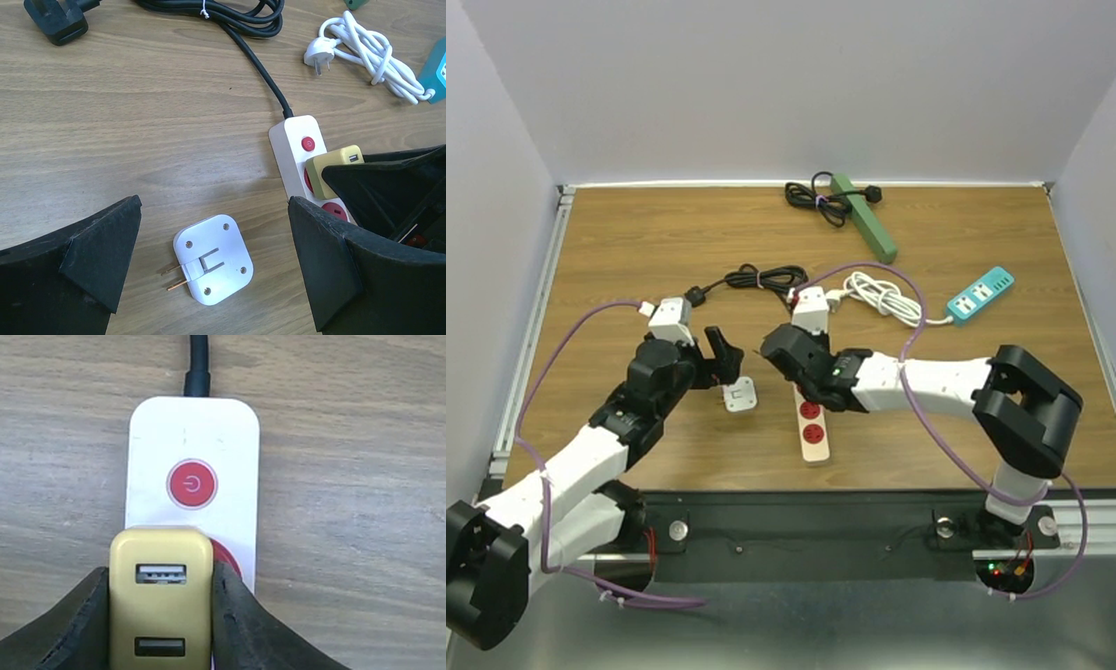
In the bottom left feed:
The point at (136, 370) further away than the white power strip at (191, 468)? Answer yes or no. yes
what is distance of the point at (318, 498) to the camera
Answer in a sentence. The distance from the camera to the point at (318, 498) comes out to 21.3 cm.
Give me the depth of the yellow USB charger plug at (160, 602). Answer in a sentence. The z-distance from the camera to the yellow USB charger plug at (160, 602) is 12.7 cm.
